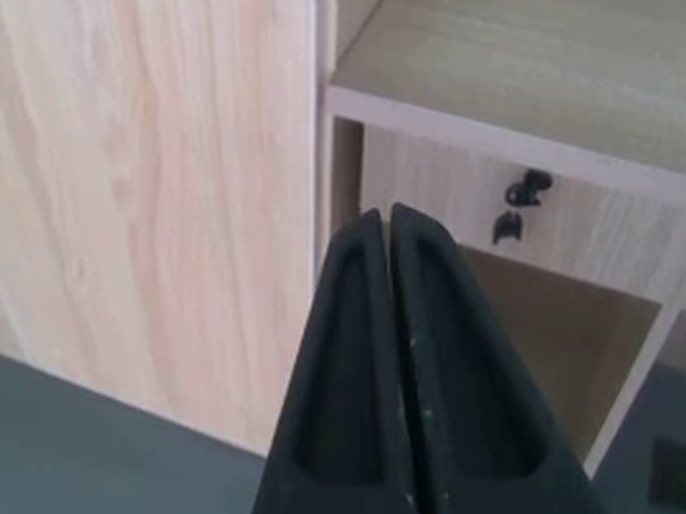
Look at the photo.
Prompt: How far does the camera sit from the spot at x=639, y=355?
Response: 78 centimetres

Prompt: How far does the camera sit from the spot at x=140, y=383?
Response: 105 centimetres

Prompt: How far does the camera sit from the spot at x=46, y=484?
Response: 108 centimetres

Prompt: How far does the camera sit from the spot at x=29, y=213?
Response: 88 centimetres

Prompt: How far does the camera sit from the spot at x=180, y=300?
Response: 90 centimetres

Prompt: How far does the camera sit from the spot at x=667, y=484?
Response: 116 centimetres

